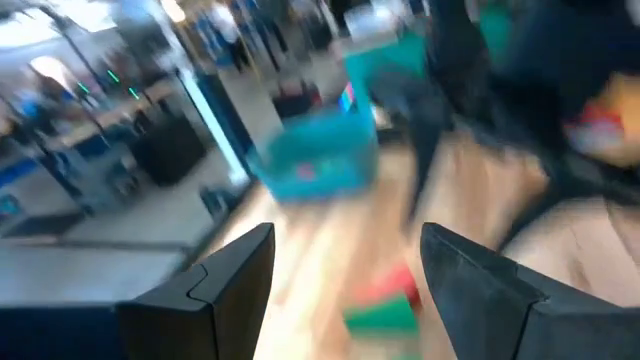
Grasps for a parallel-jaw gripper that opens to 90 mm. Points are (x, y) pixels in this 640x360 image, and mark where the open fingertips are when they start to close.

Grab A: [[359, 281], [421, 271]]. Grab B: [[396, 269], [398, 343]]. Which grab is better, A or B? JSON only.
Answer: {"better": "B", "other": "slips"}

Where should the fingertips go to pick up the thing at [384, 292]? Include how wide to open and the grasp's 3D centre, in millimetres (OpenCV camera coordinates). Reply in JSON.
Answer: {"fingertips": [[338, 320], [425, 285]], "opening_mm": 90, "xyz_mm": [57, 116, 311]}

